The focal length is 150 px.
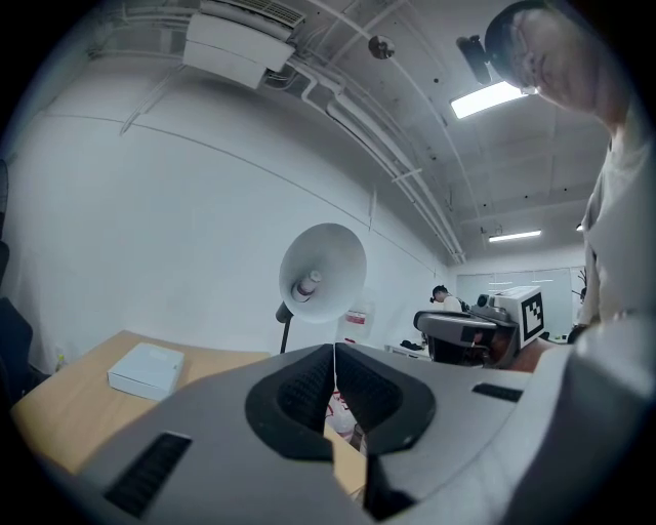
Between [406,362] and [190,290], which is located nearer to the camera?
[406,362]

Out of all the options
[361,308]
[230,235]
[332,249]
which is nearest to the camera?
[332,249]

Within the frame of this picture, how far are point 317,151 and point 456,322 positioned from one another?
189.5cm

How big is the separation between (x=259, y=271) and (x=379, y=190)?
2015mm

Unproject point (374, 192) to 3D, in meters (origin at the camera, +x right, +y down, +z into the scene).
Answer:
(0.615, -1.036, 2.005)

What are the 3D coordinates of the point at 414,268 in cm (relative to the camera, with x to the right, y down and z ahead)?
(152.1, 3.8, 260.7)

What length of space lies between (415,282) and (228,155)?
3.10 meters

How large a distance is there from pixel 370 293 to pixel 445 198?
267.7cm

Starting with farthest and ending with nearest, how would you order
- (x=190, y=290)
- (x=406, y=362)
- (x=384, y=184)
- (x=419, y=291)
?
(x=419, y=291), (x=384, y=184), (x=190, y=290), (x=406, y=362)

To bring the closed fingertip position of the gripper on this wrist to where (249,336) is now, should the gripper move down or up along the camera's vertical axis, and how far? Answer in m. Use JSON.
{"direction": "down", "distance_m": 0.450}

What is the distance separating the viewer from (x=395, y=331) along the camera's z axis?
2.07 meters

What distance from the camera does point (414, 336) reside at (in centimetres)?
247.7

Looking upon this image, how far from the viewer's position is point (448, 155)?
2.01 metres

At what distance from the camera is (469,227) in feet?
11.23

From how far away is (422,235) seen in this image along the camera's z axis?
3.03 m

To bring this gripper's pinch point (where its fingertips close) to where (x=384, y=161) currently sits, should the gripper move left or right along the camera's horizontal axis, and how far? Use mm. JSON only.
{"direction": "right", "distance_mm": 611}

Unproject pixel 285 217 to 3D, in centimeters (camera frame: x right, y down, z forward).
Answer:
(-37.1, -39.6, 121.1)

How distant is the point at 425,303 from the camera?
9.442ft

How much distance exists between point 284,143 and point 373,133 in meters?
0.92

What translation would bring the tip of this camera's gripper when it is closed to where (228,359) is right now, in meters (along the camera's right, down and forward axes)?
(-0.624, 0.509, 0.637)

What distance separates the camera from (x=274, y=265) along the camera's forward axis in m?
1.13

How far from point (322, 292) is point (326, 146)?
1927 mm

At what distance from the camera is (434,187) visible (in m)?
2.36

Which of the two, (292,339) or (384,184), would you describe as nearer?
(292,339)

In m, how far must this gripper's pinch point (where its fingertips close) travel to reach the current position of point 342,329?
1.40

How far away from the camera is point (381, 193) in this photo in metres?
2.15
